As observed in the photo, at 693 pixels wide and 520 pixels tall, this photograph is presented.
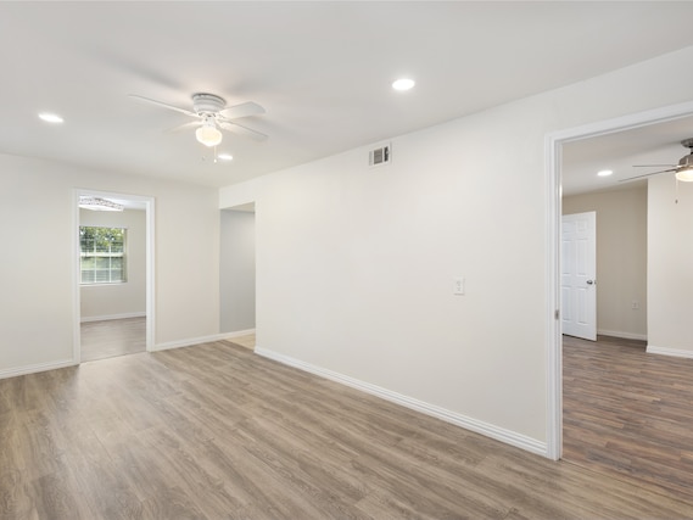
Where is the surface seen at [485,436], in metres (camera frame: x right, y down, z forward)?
(1.07, 1.36, 2.67)

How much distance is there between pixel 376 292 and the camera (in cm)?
353

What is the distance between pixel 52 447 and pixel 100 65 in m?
2.68

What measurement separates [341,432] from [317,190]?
2672 mm

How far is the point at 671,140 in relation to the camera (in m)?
3.51

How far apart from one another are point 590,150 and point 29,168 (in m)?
6.49

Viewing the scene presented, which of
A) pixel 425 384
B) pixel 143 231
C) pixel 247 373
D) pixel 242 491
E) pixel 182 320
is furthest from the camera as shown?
pixel 143 231

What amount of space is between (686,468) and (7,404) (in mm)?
5524

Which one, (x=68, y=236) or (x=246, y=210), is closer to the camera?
(x=68, y=236)

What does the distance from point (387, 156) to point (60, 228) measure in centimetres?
420

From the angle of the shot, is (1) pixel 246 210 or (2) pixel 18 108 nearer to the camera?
(2) pixel 18 108

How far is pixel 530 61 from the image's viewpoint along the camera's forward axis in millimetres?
2056

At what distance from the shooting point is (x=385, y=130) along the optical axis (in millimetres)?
3205

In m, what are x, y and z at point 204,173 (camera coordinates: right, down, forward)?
(-2.01, -1.23, 4.92)

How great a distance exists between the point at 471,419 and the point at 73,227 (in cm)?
515

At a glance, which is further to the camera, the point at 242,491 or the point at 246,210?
the point at 246,210

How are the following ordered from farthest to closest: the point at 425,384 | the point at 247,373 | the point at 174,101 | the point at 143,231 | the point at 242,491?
the point at 143,231, the point at 247,373, the point at 425,384, the point at 174,101, the point at 242,491

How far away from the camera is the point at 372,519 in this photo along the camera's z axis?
1.83 meters

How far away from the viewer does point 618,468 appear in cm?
224

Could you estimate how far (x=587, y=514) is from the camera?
72.3 inches

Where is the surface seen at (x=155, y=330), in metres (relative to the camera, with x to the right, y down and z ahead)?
(-2.88, 1.06, 5.25)

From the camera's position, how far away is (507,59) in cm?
204

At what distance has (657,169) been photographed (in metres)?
4.62
